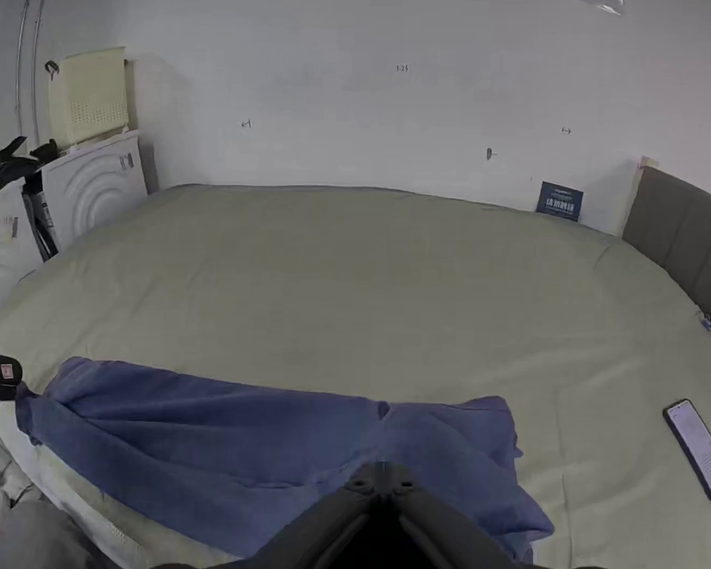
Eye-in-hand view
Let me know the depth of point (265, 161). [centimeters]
The camera is 124.4cm from point (265, 161).
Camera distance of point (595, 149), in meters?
That's 0.838m.
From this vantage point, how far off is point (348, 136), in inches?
43.6in, roughly.
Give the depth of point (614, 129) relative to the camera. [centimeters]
That's 77.0cm.
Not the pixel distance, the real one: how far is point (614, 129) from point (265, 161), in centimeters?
About 138.8cm.
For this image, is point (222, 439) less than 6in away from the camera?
No.
